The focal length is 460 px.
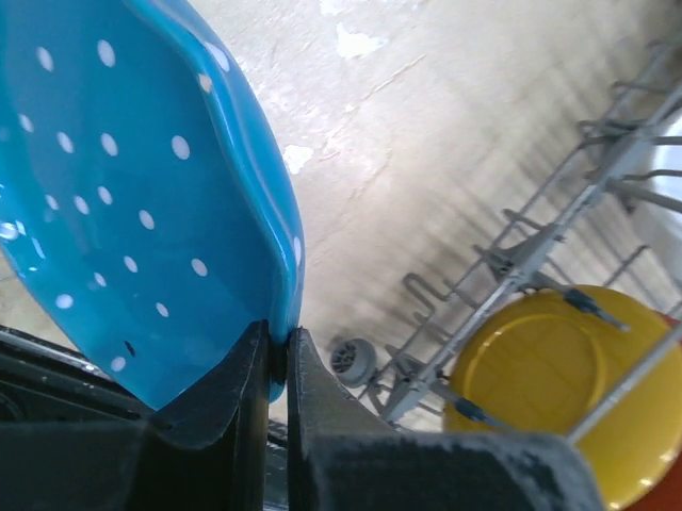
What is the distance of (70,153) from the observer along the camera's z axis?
6.61 inches

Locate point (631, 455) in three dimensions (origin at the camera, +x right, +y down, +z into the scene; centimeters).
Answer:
(13.7, 9.5, 22.8)

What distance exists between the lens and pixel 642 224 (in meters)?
0.316

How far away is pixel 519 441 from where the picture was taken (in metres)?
0.034

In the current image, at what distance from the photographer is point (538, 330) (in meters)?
0.292

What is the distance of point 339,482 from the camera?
31 millimetres

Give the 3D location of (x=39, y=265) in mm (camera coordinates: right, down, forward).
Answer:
(-140, 5, 202)

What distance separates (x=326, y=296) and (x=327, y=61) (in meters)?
0.156

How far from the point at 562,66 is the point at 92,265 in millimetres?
311

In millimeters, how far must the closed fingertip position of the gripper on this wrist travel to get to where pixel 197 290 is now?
41

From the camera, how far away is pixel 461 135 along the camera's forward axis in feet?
1.018

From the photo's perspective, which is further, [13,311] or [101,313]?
[13,311]

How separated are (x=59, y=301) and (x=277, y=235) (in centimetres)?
14.1

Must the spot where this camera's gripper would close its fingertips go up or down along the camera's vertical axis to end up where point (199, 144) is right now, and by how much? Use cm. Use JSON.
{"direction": "up", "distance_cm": 5.9}

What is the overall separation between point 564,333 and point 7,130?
303mm

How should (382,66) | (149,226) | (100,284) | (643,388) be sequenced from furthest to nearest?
(382,66) → (643,388) → (100,284) → (149,226)

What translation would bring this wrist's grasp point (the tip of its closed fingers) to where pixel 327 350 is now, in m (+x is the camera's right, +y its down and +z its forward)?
(0.008, 0.048, 0.208)

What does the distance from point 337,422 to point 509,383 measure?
9.46 inches

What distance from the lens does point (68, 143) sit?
166mm

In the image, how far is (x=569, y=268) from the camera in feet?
1.351

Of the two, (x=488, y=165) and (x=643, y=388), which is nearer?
(x=643, y=388)

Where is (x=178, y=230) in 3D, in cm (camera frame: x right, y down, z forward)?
(-5.7, -0.9, 15.8)

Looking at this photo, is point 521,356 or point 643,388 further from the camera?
point 521,356

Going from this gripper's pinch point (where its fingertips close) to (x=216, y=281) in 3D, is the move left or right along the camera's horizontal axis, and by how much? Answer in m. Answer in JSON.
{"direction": "left", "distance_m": 0.025}

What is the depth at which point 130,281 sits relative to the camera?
183 mm

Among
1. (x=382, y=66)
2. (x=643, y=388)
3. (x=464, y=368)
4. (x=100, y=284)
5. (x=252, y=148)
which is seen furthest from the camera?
(x=464, y=368)

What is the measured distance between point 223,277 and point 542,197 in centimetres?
28.5
